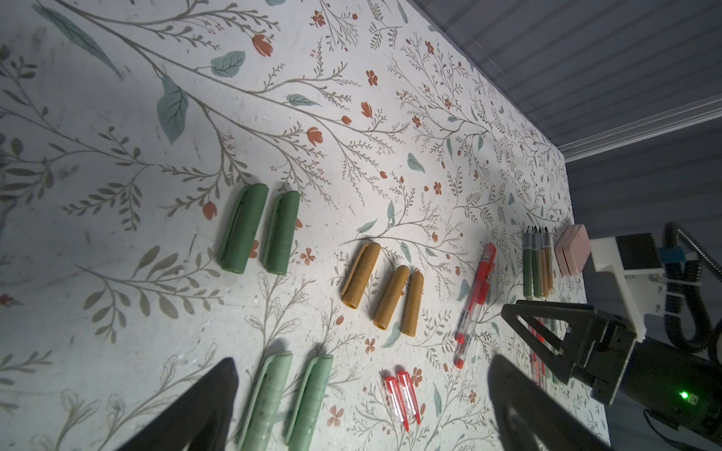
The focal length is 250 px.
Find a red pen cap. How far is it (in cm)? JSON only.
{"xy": [389, 381], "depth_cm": 21.9}
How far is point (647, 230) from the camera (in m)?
0.611
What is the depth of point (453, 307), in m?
0.299
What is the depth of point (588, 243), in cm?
61.0
